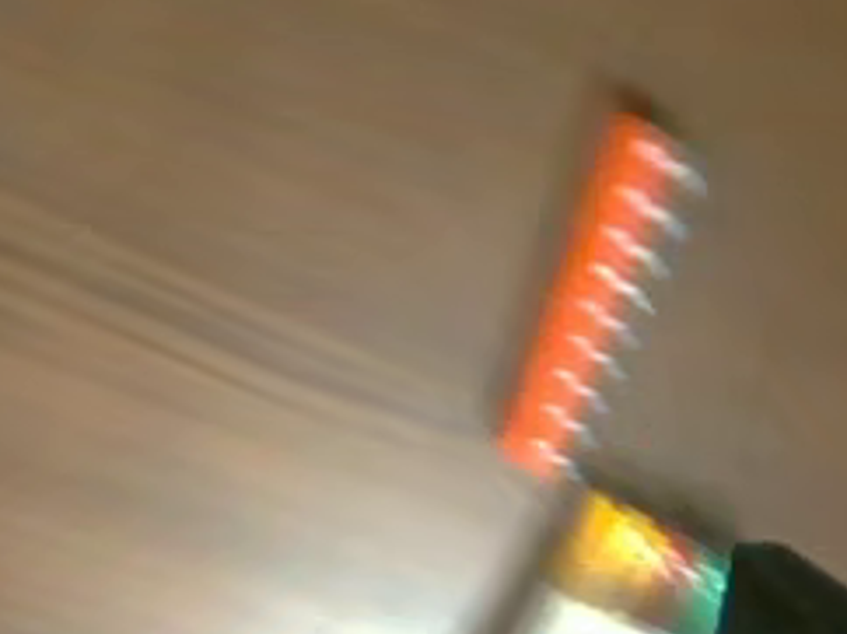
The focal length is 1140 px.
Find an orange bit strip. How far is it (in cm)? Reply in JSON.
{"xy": [621, 218], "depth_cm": 37.1}
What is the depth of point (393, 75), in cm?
37.4
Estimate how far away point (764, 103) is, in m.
0.39
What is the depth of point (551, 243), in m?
0.39
